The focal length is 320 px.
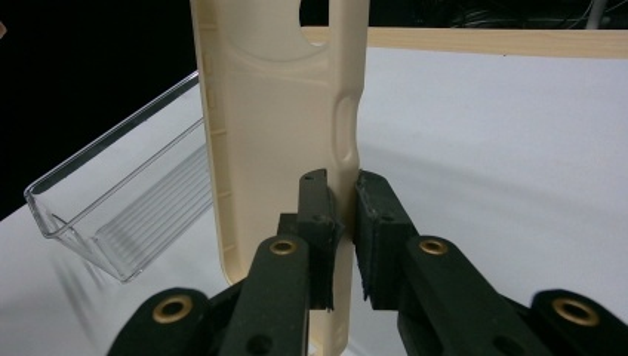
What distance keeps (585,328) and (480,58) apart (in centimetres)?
34.5

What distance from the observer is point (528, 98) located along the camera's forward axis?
27.2 centimetres

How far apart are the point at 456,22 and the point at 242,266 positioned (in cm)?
187.5

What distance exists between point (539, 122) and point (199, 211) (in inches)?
11.62

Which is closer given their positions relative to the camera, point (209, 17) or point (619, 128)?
point (209, 17)

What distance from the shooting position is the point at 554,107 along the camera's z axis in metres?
0.256

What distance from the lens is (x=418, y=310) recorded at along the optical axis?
6.8 cm

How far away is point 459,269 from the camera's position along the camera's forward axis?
0.208 feet

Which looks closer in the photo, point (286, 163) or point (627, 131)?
point (286, 163)

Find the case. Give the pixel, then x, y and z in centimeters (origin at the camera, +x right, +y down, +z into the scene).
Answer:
(274,111), at (-1.9, -3.1, 15.4)

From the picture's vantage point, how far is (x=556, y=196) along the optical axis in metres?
0.203

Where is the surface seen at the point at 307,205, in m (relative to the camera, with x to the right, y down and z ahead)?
(-0.002, 0.007, 0.084)

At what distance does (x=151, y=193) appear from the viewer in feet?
1.104

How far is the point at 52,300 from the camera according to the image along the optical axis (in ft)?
0.890

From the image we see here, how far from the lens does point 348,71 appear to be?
0.084m

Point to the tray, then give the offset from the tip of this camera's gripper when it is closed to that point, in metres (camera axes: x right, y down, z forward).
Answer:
(111,215), offset (-0.216, 0.033, 0.217)

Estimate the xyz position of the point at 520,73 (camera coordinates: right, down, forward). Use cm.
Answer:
(19.3, -9.7, 29.8)

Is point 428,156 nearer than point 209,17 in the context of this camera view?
No

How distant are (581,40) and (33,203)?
0.537 m
